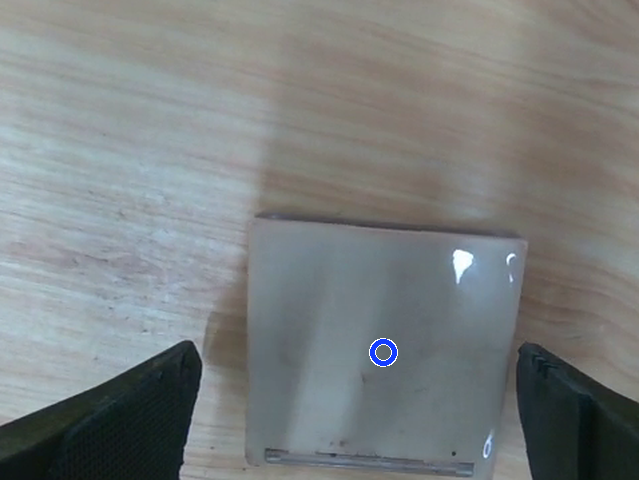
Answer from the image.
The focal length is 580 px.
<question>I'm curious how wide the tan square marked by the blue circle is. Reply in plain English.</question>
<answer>Close to 2.6 inches.</answer>
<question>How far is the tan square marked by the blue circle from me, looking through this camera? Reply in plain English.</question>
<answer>It's 5.7 inches away.</answer>
